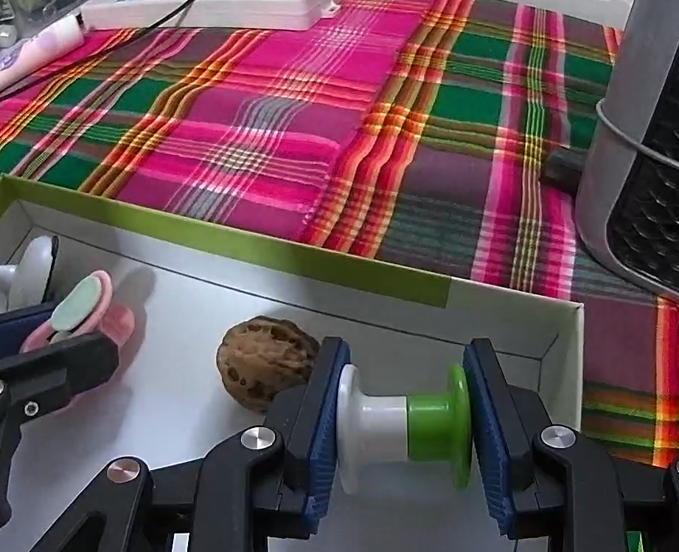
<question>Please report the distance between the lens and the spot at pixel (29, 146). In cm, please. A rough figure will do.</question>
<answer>24 centimeters.</answer>
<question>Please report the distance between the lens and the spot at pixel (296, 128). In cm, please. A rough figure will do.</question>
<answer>22 centimeters.</answer>
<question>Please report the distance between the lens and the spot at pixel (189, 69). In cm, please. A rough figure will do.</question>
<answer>27 centimeters.</answer>
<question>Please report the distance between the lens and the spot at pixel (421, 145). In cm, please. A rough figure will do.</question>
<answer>20 centimeters.</answer>
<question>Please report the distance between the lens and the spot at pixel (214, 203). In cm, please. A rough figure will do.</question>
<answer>19 centimeters.</answer>
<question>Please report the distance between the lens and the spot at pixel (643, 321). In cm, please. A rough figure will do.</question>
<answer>14 centimeters.</answer>
